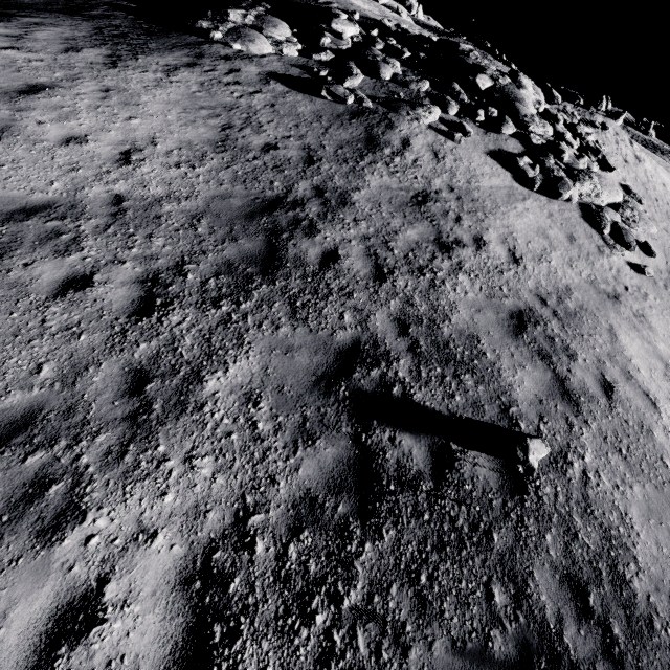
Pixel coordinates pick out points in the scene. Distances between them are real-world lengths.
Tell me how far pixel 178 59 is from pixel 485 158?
10.1 meters

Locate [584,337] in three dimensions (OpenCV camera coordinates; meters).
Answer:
(5.45, 0.06, 7.31)

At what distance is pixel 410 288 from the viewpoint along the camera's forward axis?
6.68 metres

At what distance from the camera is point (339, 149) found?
9297 millimetres

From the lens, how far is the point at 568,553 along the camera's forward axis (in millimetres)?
4160

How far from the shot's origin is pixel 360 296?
6199mm

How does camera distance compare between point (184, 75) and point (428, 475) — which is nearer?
point (428, 475)

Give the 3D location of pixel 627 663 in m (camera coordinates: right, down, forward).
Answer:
(3.13, 3.51, 3.58)

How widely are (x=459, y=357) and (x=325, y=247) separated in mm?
3335

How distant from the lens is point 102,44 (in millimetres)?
9406

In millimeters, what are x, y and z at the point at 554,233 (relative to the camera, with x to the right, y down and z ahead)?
(6588, -3034, 10062)

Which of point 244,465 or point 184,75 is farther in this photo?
point 184,75

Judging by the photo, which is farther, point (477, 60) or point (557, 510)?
point (477, 60)

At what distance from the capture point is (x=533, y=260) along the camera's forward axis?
28.9 feet

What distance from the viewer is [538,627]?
362cm

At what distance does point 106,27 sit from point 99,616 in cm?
1489

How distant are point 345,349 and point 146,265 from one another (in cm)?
354

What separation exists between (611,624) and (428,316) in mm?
4614

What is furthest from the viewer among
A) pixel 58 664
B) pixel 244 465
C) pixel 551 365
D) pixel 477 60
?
pixel 477 60

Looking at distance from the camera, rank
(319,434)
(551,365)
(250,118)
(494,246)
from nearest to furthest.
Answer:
(319,434) → (551,365) → (494,246) → (250,118)

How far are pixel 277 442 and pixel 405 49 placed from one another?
16.6 meters

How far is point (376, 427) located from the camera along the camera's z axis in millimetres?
4668

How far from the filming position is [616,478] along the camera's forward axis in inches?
197
